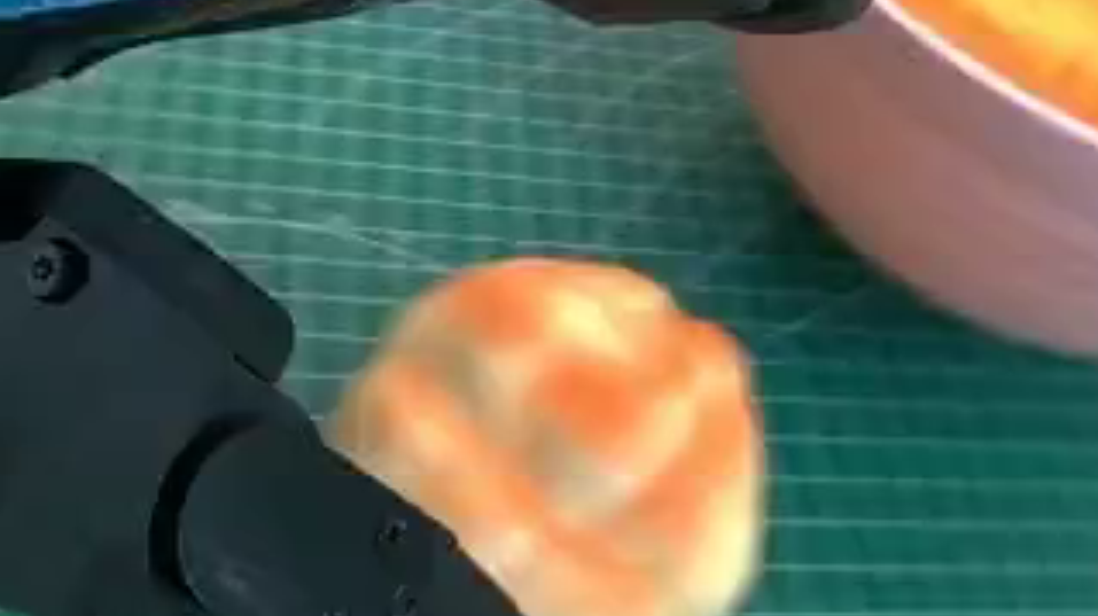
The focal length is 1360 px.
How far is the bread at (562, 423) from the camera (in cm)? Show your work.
Real span ≈ 7.2 cm
Endpoints: (434, 285), (734, 608)
Apparent span = sqrt((734 - 434)^2 + (608 - 285)^2) = 441 px
Depth = focal length * real span / apparent span = 1360 * 7.2 / 441 = 22.2 cm
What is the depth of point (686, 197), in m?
0.321
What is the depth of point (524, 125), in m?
0.324
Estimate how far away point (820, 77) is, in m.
0.252
